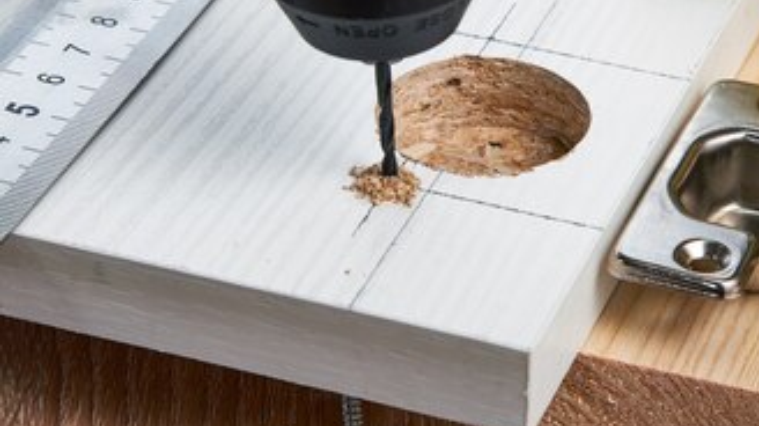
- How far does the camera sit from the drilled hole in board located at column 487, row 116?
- 26.5 in
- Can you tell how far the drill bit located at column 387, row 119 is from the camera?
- 24.4 in
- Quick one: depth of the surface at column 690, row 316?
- 25.1 in
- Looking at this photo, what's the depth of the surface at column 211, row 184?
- 25.1 in
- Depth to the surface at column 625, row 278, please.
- 24.7 in
